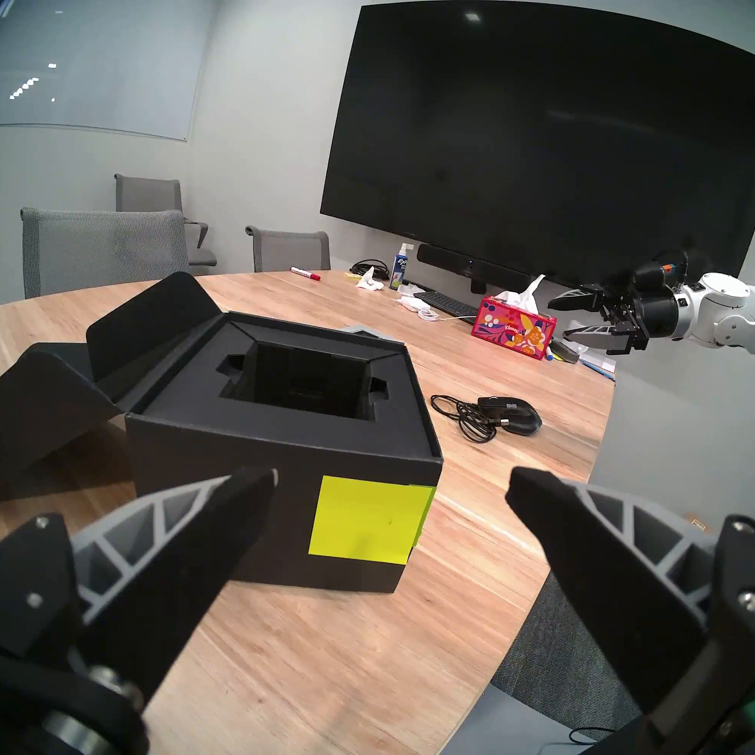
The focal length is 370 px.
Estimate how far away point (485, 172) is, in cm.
129.8
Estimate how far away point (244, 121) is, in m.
1.989
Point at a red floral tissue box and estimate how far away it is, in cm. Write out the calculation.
Location: (501, 323)
Edges: (477, 314), (550, 339)
Apparent size = sqrt((550 - 477)^2 + (339 - 314)^2) = 77 px
Actual size: about 22.5 cm
Depth = focal length * actual size / apparent size = 370 * 22.5 / 77 = 108.1 cm
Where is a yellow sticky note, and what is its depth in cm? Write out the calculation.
Location: (366, 520)
Edges: (315, 514), (421, 525)
Apparent size = sqrt((421 - 315)^2 + (525 - 514)^2) = 107 px
Actual size: about 7.8 cm
Depth = focal length * actual size / apparent size = 370 * 7.8 / 107 = 27.0 cm
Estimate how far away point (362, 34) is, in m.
1.364
